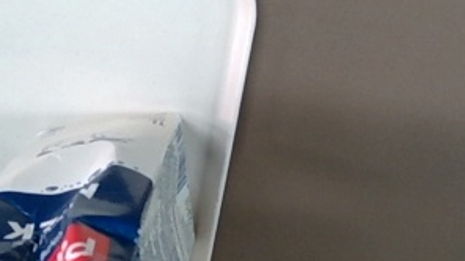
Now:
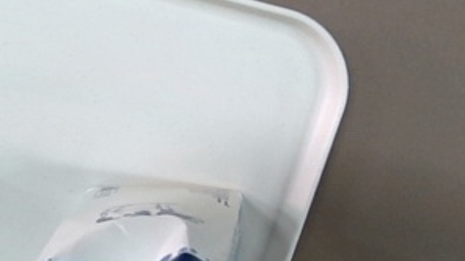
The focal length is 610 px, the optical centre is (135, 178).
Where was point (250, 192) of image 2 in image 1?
[186, 114]
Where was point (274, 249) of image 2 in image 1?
[212, 165]
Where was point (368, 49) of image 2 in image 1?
out of view
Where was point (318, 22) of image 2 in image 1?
out of view
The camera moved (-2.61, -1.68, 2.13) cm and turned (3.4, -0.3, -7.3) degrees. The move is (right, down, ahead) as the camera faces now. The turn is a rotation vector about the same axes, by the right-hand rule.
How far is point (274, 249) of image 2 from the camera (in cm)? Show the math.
In image 1: (212, 165)
Lens distortion: small
With the camera's turn undone = (212, 165) rotated by (-3.4, 0.3, 7.3) degrees = (214, 211)
Parallax in x = 214 - 274 = -60 px
Pixels from centre = 214 - 135 = 79 px
Depth = (focal length × move right - pixels from centre × move ahead) / parallax = (610 × (-2.61) - 79 × 2.13) / (-60) = (-1592.1 - 168.27) / (-60) = -1760.37 / (-60) = 29.3 cm
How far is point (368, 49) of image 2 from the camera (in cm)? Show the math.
In image 1: out of view, so can't triangulate
Estimated depth ≈ 26.6 cm
